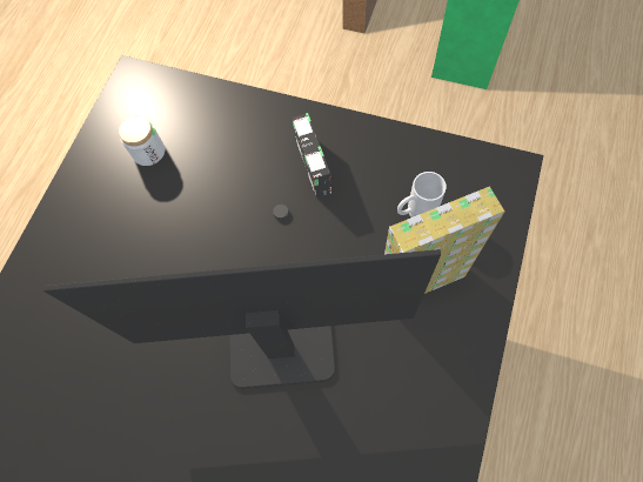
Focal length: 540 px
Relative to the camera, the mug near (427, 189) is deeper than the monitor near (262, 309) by 35.2 cm.
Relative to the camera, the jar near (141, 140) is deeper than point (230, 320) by 31.9 cm.
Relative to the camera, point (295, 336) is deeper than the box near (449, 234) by 26.4 cm.
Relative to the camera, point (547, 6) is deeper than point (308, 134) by 112.1 cm.
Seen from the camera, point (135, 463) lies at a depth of 106.2 cm.
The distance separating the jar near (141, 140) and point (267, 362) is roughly 58.1 cm.
